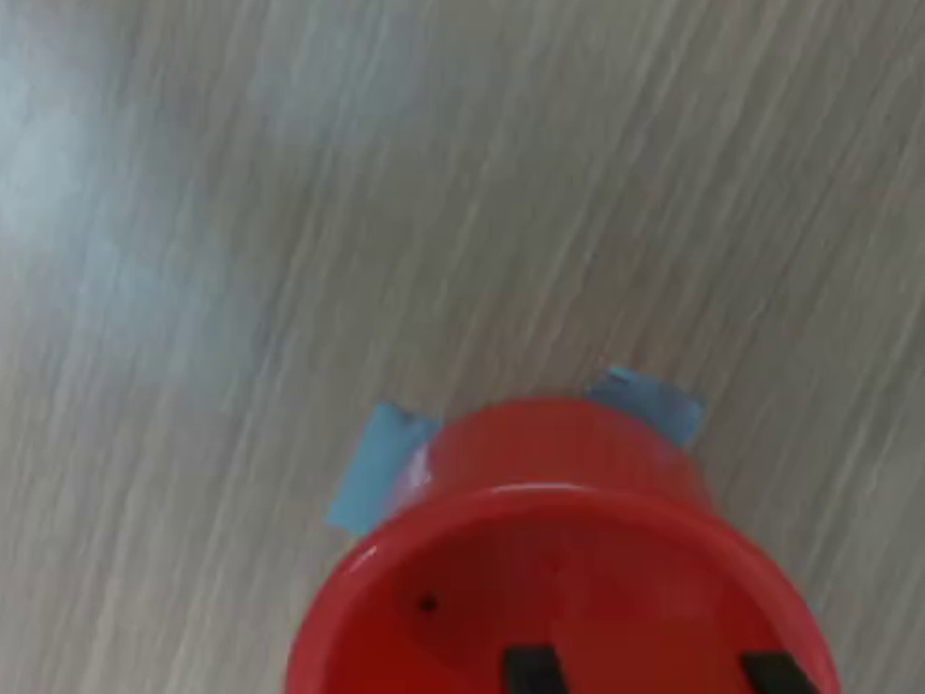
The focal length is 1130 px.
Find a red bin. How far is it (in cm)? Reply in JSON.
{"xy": [625, 559], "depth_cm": 25.9}
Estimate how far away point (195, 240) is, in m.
0.256
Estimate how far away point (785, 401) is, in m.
0.253
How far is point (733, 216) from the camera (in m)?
0.244
